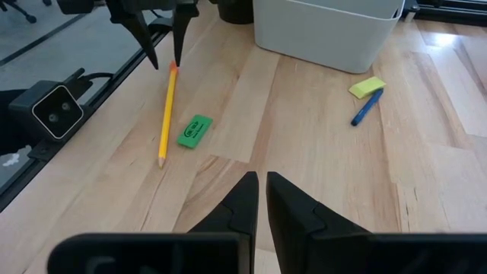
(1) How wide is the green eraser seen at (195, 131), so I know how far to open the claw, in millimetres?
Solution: About 22 mm.
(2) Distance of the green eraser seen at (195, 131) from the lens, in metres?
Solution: About 0.271 m.
